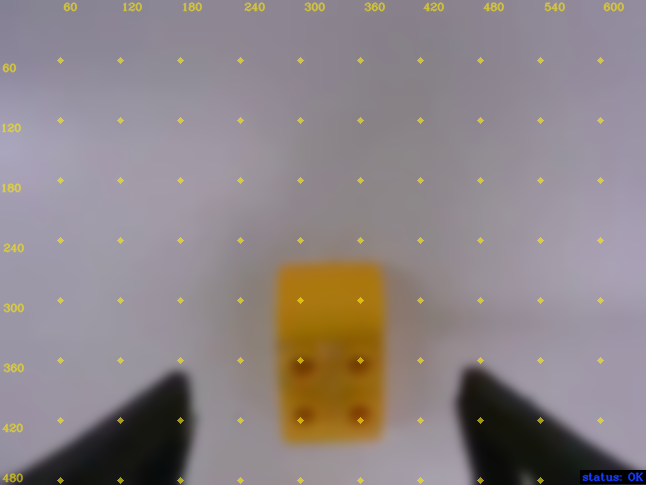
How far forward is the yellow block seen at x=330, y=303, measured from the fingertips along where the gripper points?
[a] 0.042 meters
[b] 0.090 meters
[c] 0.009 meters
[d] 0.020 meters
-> [d]
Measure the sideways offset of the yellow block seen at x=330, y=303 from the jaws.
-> Right: 0.001 meters.
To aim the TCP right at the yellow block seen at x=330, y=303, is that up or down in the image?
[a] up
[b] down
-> [a]
